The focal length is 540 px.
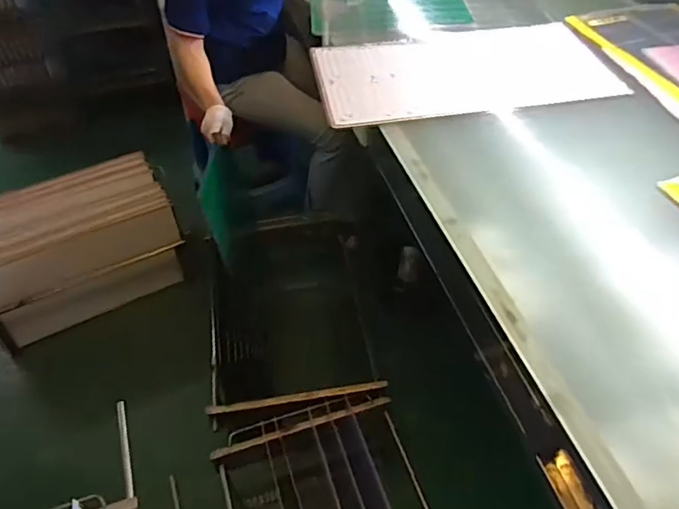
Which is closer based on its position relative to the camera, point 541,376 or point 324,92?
point 541,376

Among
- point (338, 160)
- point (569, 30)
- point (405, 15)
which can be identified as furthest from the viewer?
point (405, 15)

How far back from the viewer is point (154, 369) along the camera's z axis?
56.21 inches

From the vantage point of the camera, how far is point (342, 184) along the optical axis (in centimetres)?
169.4

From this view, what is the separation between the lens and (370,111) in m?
1.111

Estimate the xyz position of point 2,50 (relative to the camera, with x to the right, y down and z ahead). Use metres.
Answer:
(-1.450, -0.878, 2.258)

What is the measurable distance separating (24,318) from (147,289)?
38.6 centimetres

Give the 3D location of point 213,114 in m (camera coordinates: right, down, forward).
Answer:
(-0.319, -0.355, 1.357)

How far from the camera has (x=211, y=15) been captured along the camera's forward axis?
1.428m

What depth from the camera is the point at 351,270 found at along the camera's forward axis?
1690 mm

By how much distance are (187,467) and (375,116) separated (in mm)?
942

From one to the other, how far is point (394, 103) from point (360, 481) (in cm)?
76.9

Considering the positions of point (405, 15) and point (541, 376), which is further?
point (405, 15)

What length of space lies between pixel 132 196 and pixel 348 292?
0.733m

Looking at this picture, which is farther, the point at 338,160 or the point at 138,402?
the point at 338,160

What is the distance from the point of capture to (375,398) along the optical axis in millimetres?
1303

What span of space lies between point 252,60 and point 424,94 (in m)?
0.702

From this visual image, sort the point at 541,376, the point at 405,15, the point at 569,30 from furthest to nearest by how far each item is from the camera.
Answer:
the point at 405,15 → the point at 569,30 → the point at 541,376

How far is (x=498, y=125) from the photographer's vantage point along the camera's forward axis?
1.150 m

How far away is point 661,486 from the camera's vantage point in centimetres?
64.6

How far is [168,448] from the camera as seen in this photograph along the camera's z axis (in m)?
1.337

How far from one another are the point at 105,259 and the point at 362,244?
2.682 ft

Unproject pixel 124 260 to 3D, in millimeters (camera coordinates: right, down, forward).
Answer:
(-693, 20, 1712)
